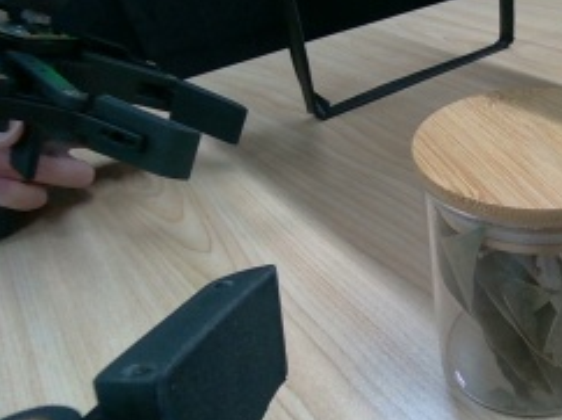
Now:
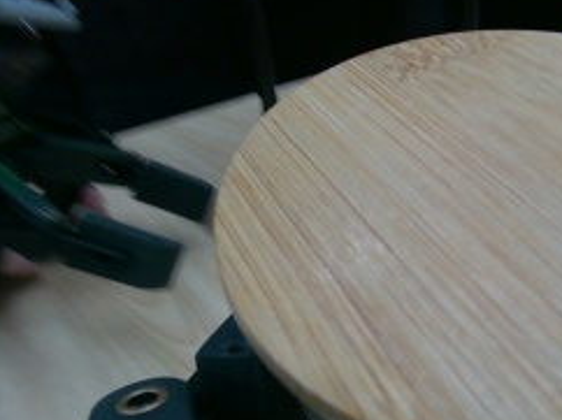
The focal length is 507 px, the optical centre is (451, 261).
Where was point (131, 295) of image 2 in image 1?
[158, 213]
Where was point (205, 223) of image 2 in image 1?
[234, 153]
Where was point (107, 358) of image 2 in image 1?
[130, 264]
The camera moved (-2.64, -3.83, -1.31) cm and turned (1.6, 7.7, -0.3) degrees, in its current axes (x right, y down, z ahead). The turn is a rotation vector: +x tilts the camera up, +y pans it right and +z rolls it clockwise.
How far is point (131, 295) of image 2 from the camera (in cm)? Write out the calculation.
Match in image 1: (158, 213)
Lens distortion: small
Without the rotation = (158, 213) rotated by (-1.6, -7.7, 0.3) degrees = (60, 222)
Shift in y = 222 - 295 = -73 px
Pixels from centre = 222 - 261 = -39 px
Depth = (focal length · move down - pixels from centre · move ahead) / shift = (507 · (-3.83) - (-39) · (-1.31)) / (-73) = (-1941.81 - 51.09) / (-73) = -1992.9 / (-73) = 27.3 cm
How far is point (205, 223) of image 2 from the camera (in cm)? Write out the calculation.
Match in image 1: (234, 153)
Lens distortion: small
Without the rotation = (234, 153) rotated by (-1.6, -7.7, 0.3) degrees = (150, 159)
Shift in y = 159 - 223 = -64 px
Pixels from centre = 159 - 261 = -102 px
Depth = (focal length · move down - pixels from centre · move ahead) / shift = (507 · (-3.83) - (-102) · (-1.31)) / (-64) = (-1941.81 - 133.62) / (-64) = -2075.43 / (-64) = 32.4 cm
